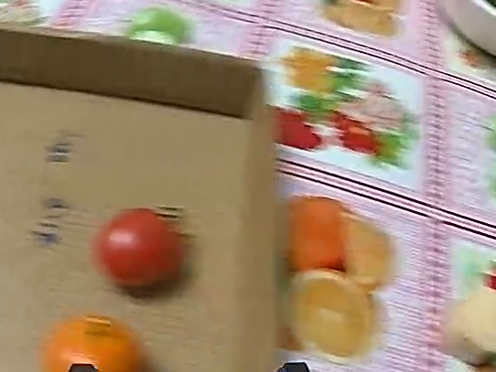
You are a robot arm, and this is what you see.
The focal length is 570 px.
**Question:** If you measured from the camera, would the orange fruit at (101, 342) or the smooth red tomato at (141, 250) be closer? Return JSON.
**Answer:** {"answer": "orange fruit"}

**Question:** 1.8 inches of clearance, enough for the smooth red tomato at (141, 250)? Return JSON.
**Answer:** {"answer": true}

